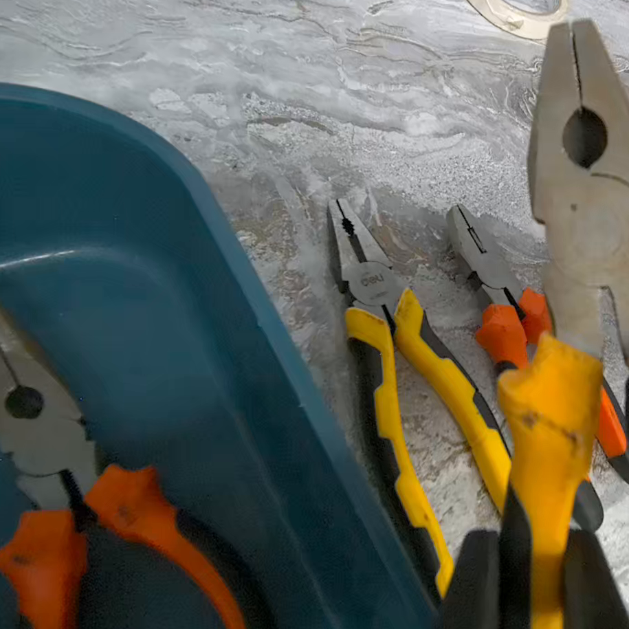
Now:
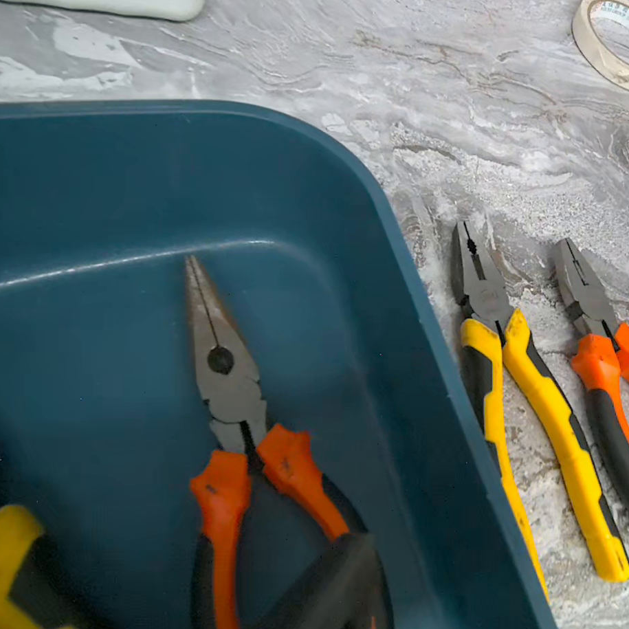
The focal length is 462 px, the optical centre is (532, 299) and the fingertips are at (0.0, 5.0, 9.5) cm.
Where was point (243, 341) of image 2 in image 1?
[55, 375]
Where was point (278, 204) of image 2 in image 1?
[90, 206]
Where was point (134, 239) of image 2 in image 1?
out of view
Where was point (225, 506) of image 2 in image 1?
[44, 577]
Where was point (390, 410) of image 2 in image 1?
[261, 422]
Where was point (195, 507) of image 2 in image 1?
[6, 584]
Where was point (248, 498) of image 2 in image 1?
[82, 558]
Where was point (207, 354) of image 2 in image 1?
[4, 398]
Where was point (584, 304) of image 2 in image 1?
[483, 274]
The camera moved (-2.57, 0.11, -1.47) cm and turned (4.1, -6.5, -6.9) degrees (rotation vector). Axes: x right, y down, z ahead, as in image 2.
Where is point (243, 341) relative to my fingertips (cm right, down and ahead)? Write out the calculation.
Match in image 1: (55, 375)
Lens distortion: small
With the camera's turn undone = (55, 375) rotated by (-4.1, 6.5, 6.9) degrees = (142, 350)
Shift in x = 142 - 243 = -101 px
Pixels from centre = 142 - 532 = -390 px
Depth = (focal length * move right - pixels from centre * move ahead) / shift = (462 * (-2.57) - (-390) * (-1.47)) / (-101) = (-1187.34 - 573.3) / (-101) = -1760.64 / (-101) = 17.4 cm
Right of the camera = (x - centre x) * depth / focal length = (243 - 532) * 17.4 / 462 = -10.9 cm
Down from the camera = (y - centre y) * depth / focal length = (341 - 299) * 17.4 / 462 = 1.6 cm
Offset = (right, down, depth) - fingertips = (-10.9, 1.6, 17.4) - (0.0, 5.0, 9.5) = (-10.9, -3.4, 7.9) cm
Between the fingers? no
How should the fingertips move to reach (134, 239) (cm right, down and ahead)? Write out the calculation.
Match in image 1: out of view, so can't triangulate
Estimated depth ≈ 17.8 cm
Right of the camera ≈ -15.4 cm
Down from the camera ≈ -2.1 cm
Offset = (right, down, depth) - fingertips = (-15.4, -2.1, 17.8) - (0.0, 5.0, 9.5) = (-15.4, -7.1, 8.3) cm
Between the fingers? no
